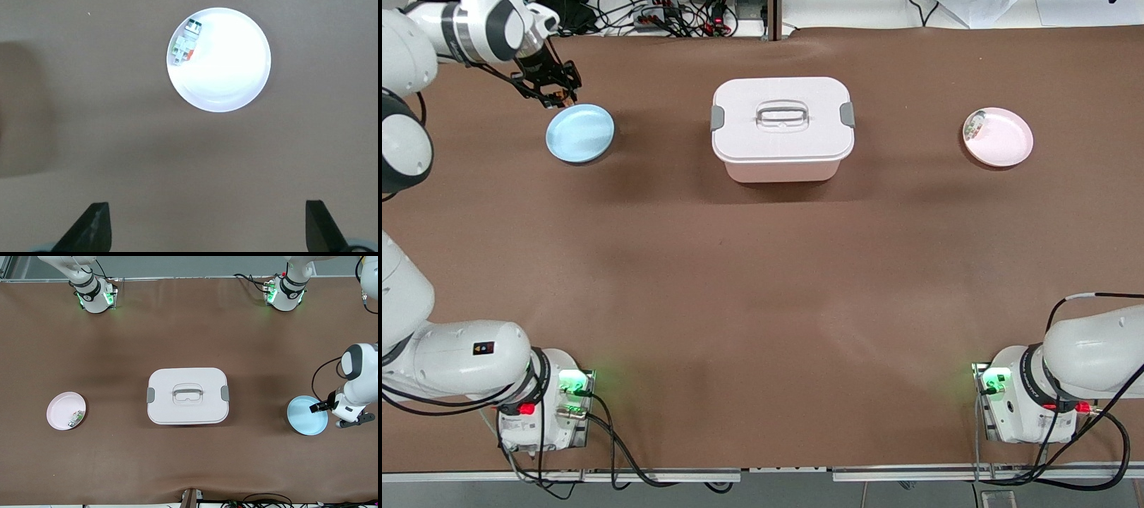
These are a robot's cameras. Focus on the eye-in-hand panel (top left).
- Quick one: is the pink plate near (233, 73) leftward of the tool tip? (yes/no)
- No.
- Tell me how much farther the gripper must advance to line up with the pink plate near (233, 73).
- 44.3 cm ahead.
